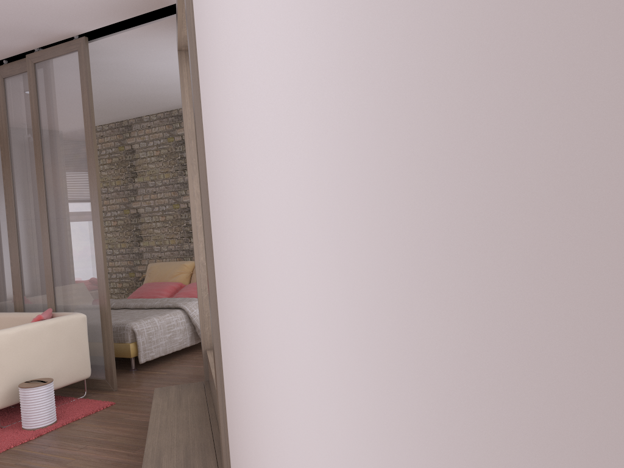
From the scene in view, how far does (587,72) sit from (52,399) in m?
4.63

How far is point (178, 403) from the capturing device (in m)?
3.62

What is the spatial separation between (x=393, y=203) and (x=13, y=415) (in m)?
4.94

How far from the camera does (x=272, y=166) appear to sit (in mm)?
754

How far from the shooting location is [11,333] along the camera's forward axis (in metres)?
4.15

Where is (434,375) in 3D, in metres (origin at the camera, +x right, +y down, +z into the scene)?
(0.07, 0.08, 0.31)

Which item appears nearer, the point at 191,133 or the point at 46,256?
the point at 191,133

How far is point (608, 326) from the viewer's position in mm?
179

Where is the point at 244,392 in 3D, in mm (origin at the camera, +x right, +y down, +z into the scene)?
(-180, 421, 1435)

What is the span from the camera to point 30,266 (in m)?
5.43

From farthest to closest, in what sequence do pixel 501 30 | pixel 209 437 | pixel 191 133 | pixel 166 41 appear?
pixel 166 41 > pixel 191 133 > pixel 209 437 > pixel 501 30

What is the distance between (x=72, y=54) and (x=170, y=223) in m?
3.53

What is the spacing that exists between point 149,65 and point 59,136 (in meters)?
1.37

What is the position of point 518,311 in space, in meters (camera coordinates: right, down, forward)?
(0.09, 0.03, 0.23)

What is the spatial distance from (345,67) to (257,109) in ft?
1.46

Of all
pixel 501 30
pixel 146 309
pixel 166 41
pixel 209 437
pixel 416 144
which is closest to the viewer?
pixel 501 30

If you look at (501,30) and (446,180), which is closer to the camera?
(501,30)

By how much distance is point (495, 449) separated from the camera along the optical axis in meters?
0.25

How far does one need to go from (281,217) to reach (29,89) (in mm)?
5409

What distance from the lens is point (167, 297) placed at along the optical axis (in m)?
7.38

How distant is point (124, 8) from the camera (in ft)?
14.4

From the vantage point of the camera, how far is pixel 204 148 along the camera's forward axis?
225cm

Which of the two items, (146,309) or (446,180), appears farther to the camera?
(146,309)
